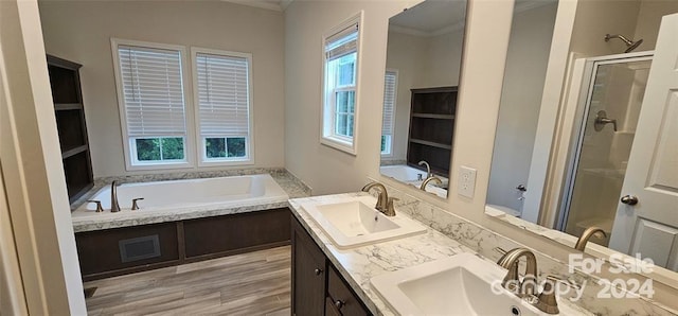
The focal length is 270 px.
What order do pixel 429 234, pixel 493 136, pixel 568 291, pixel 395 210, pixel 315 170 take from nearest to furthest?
pixel 568 291 → pixel 493 136 → pixel 429 234 → pixel 395 210 → pixel 315 170

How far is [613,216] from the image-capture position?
0.79m

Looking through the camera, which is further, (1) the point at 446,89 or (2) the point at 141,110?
(2) the point at 141,110

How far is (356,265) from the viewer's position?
1.03 m

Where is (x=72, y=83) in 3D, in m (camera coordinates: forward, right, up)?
(2.77, -2.71, 0.76)

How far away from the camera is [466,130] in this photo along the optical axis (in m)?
1.21

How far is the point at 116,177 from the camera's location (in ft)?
10.4

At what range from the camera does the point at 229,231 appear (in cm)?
272

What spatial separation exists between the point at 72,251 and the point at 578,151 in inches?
64.5

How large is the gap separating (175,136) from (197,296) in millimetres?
2050

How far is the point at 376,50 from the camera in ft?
5.80

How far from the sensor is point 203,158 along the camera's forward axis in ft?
11.8

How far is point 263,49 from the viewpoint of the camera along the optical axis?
143 inches

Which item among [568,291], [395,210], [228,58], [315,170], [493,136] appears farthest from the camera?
[228,58]

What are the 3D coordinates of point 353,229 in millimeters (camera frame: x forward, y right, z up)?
(1657, 87, -435)

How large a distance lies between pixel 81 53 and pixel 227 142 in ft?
5.63

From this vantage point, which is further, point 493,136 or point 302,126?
point 302,126

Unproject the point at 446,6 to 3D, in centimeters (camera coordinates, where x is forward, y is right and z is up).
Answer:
(129, 51, 72)

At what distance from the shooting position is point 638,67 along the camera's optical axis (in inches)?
28.5

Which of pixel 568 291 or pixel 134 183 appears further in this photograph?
pixel 134 183

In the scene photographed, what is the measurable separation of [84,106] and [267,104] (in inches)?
77.1

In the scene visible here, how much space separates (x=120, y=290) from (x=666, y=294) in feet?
10.2

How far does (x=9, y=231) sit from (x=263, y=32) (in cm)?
346
